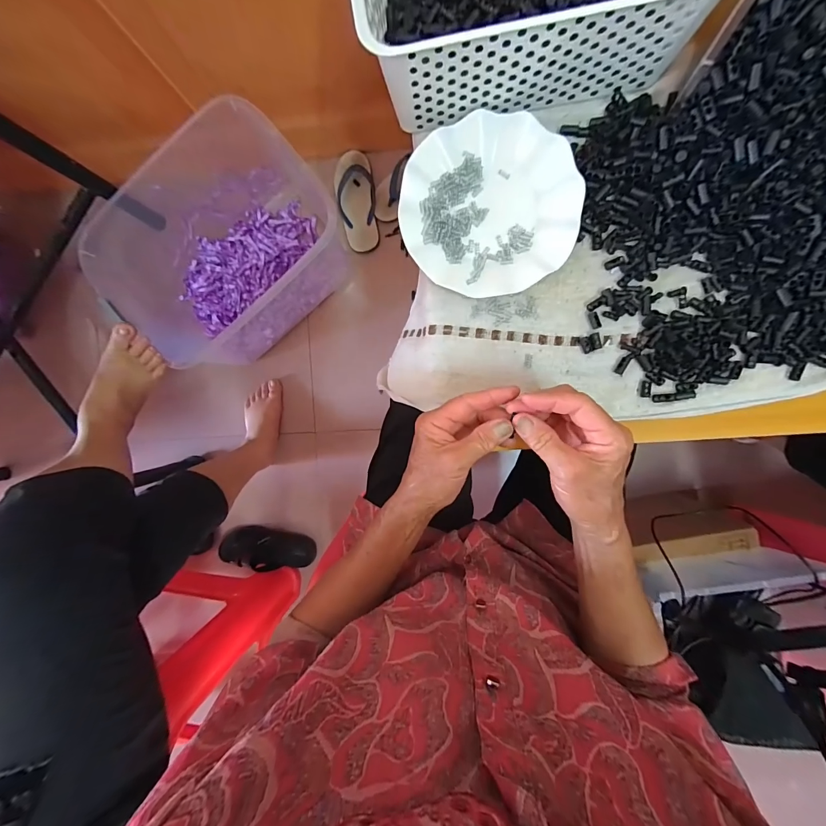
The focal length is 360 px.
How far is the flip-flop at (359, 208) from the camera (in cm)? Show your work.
Opposite edges: (348, 151), (366, 253)
Actual size parallel to the image plane: about 25.6 cm
Apparent size = sqrt((366 - 348)^2 + (253 - 151)^2) = 104 px
Depth = focal length * actual size / apparent size = 360 * 25.6 / 104 = 88.6 cm
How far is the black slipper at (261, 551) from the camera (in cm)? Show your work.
Opposite edges: (220, 542), (315, 557)
Actual size parallel to the image plane: about 24.4 cm
Apparent size = sqrt((315 - 220)^2 + (557 - 542)^2) = 96 px
Depth = focal length * actual size / apparent size = 360 * 24.4 / 96 = 91.5 cm
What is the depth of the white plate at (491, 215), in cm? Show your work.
Opposite edges: (483, 109), (483, 299)
Actual size parallel to the image plane: about 20.3 cm
Apparent size = 299 - 109 = 190 px
Depth = focal length * actual size / apparent size = 360 * 20.3 / 190 = 38.5 cm
